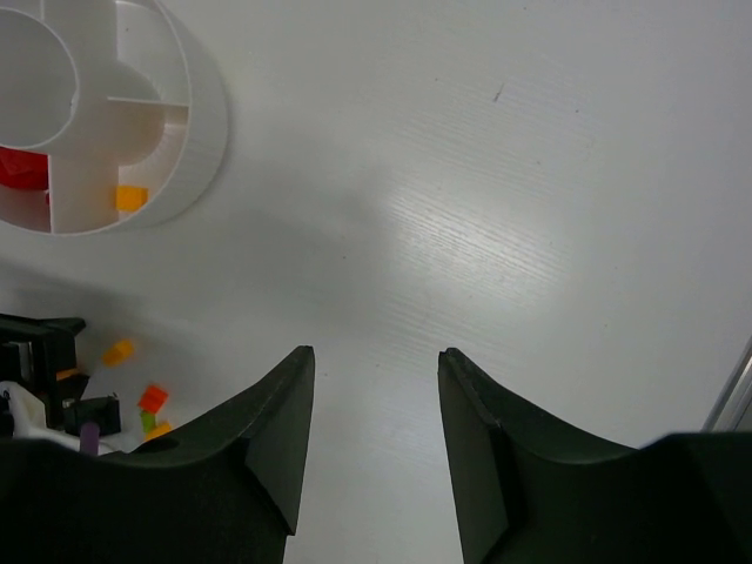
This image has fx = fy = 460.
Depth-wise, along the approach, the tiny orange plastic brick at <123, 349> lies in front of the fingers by 11.6 cm.
